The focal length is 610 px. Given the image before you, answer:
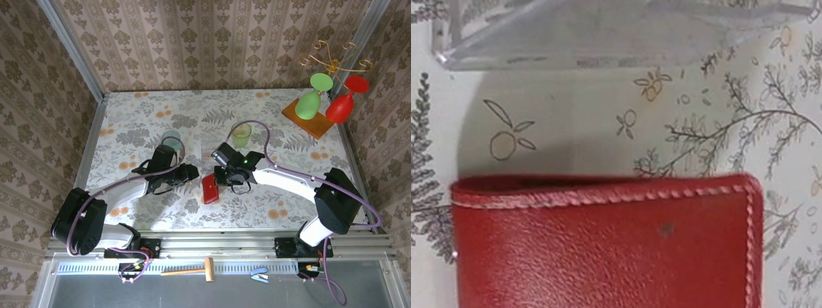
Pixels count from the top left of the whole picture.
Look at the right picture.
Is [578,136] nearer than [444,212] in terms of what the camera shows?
No

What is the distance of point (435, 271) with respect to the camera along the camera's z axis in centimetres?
15.2

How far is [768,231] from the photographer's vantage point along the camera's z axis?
0.289 m

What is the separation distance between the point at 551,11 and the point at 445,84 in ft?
0.119

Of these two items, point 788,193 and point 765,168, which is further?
point 788,193

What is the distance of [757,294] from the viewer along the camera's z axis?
0.153m

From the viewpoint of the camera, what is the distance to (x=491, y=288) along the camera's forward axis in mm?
144

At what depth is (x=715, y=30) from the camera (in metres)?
0.222

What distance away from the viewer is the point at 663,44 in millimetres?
200

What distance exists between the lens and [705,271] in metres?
0.147

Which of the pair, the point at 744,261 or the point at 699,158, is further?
the point at 699,158

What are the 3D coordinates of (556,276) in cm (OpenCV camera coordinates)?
(-1.4, 2.8, 14.1)

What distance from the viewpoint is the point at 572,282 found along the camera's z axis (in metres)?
0.142

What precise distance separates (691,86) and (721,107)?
0.024 meters

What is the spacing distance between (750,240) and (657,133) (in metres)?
0.072

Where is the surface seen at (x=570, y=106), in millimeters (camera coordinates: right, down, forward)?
(-14, -14, 179)

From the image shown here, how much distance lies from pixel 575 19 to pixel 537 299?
77mm
